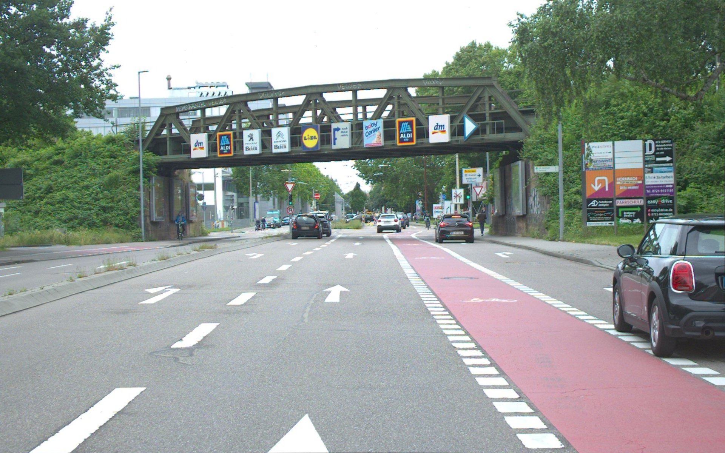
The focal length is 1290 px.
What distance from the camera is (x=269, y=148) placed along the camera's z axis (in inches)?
3049

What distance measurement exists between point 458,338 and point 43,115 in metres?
43.1

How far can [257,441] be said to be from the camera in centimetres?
850

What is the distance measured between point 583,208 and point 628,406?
157ft

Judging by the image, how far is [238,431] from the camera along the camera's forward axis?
9.03m

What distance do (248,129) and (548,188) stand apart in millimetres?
24390

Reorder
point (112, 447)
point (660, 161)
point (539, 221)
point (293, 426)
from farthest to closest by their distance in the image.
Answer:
point (539, 221) → point (660, 161) → point (293, 426) → point (112, 447)

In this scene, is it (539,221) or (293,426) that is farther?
(539,221)

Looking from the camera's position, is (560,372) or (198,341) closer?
(560,372)

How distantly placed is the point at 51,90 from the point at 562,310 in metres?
40.0

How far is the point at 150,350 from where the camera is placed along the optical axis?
546 inches

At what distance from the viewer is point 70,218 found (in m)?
76.8

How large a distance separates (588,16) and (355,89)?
37576 mm

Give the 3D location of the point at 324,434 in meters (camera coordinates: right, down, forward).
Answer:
(-0.24, 1.44, 8.80)

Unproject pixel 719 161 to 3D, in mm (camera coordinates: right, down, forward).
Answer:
(15760, -2621, 56644)

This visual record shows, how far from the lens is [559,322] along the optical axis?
55.9 ft

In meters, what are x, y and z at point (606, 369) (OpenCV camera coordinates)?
(2.34, 1.39, 12.27)

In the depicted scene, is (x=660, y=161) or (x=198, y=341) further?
(x=660, y=161)

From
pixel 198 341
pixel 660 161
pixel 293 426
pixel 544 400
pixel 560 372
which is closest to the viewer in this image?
pixel 293 426

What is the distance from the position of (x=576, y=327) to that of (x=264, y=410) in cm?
739

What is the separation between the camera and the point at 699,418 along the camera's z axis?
373 inches

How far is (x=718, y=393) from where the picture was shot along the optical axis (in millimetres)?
10676

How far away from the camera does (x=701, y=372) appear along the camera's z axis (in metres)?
12.0
